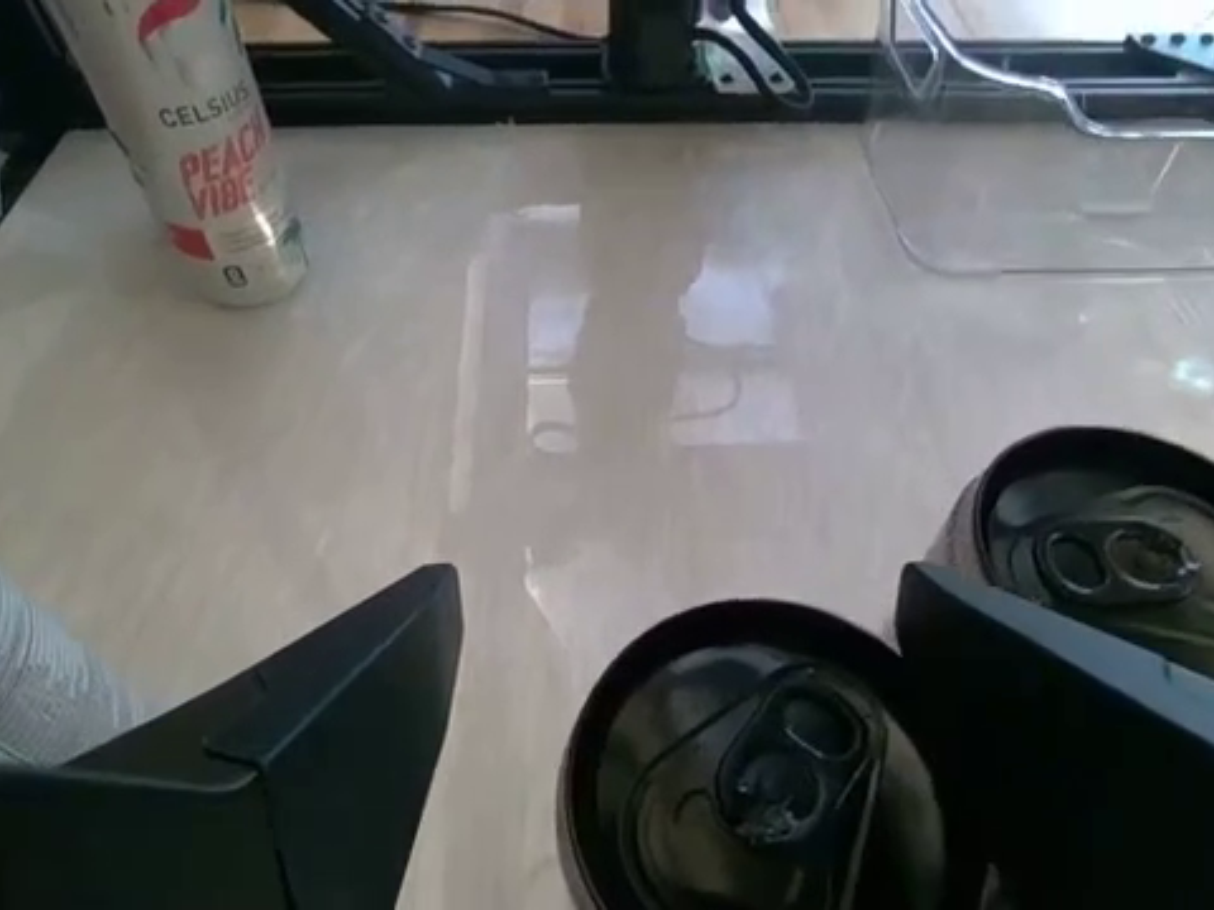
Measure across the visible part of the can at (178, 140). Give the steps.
True span ≈ 5.8 cm
Edge pixels: (131, 166), (259, 99)
Span in the image = √((259 - 131)² + (166 - 99)²) = 144 px
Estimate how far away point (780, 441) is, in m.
0.35
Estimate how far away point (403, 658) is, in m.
0.08
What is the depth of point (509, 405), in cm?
35.8
